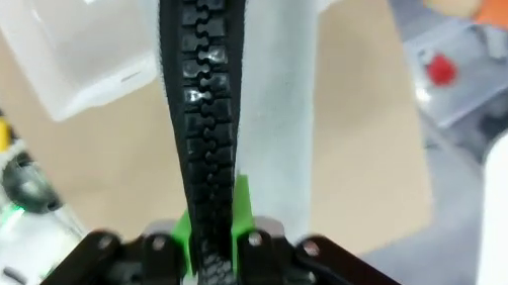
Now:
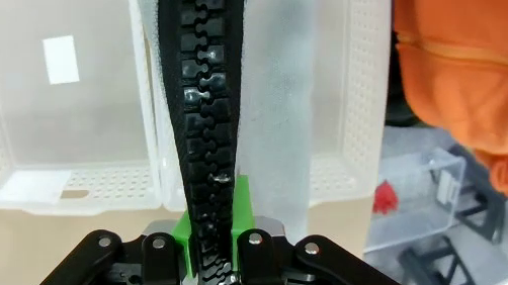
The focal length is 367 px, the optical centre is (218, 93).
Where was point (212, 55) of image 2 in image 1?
moved
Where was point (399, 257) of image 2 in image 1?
[480, 127]
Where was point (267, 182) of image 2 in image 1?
out of view
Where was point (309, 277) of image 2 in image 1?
on the gripper
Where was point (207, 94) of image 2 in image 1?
moved
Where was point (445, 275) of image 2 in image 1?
out of view
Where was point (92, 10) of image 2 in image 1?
out of view
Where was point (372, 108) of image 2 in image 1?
out of view
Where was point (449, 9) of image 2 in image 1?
out of view
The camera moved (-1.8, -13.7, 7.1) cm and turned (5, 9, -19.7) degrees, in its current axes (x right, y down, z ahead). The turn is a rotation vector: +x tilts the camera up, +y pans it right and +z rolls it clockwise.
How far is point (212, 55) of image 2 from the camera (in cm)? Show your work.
Match in image 1: it moved, so can't triangulate
Depth by eye: about 9.8 cm
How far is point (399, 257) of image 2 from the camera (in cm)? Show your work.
Match in image 1: (480, 127)
Lens distortion: too large to triangulate
Depth by eye: about 146.8 cm
